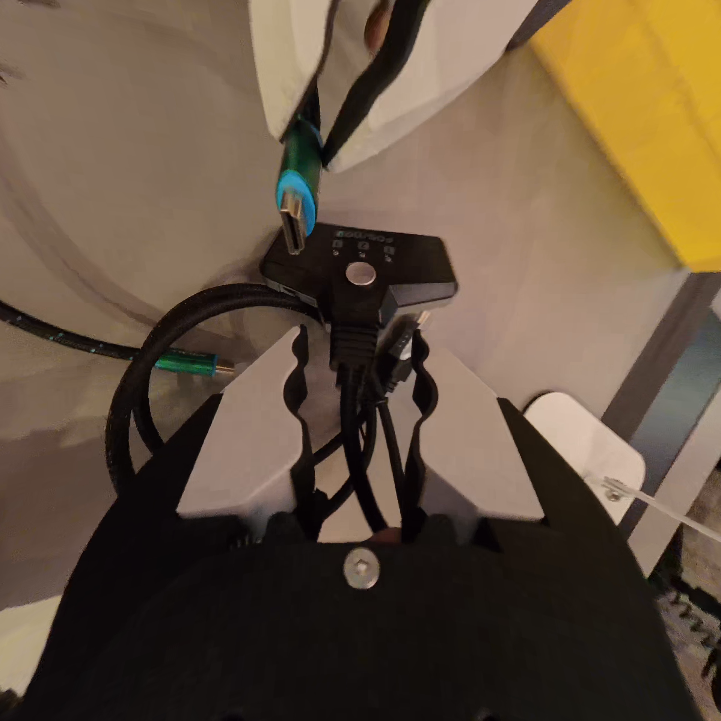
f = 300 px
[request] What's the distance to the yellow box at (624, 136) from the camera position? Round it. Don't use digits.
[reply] twenty centimetres
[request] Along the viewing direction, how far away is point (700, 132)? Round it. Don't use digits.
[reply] seventeen centimetres
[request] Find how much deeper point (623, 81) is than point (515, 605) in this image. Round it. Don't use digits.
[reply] thirteen centimetres
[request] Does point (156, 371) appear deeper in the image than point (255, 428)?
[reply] yes
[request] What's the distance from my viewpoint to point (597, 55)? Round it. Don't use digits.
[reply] seventeen centimetres
